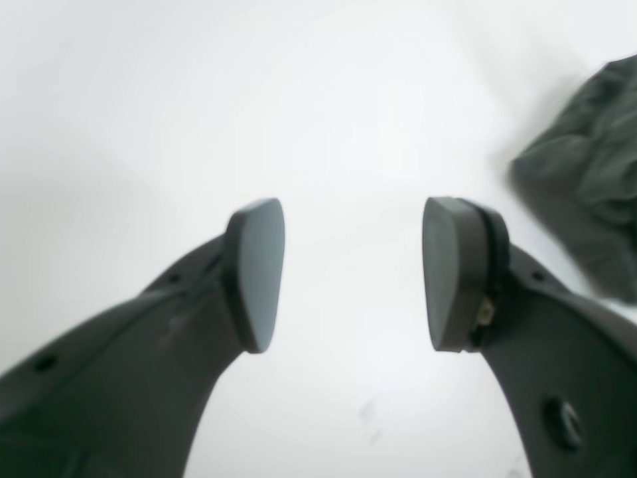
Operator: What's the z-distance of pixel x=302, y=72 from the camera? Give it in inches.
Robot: approximately 10.1 inches
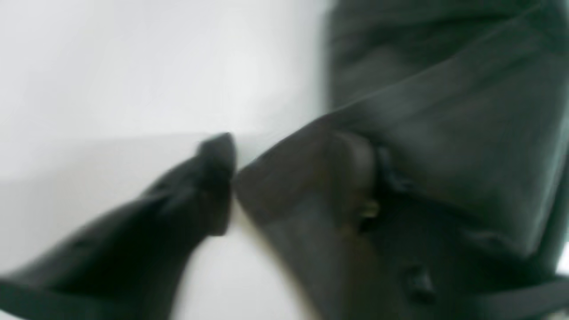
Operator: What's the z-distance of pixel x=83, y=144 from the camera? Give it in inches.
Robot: approximately 4.0 inches
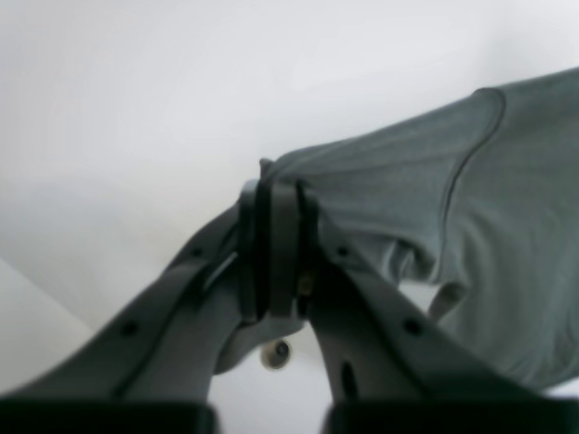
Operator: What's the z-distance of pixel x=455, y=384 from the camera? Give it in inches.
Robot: approximately 2.1 inches
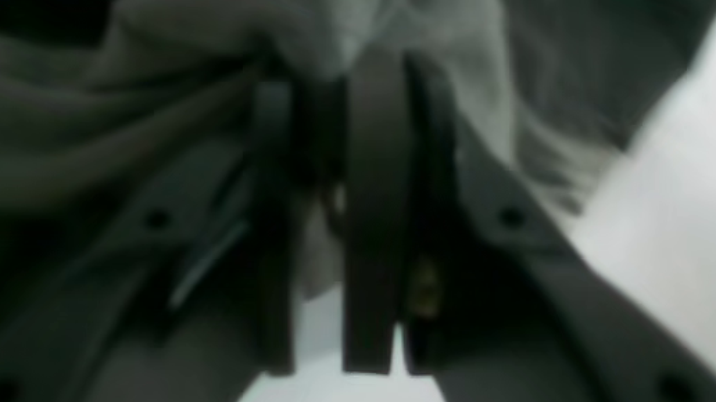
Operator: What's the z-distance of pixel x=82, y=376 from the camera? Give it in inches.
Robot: approximately 2.5 inches
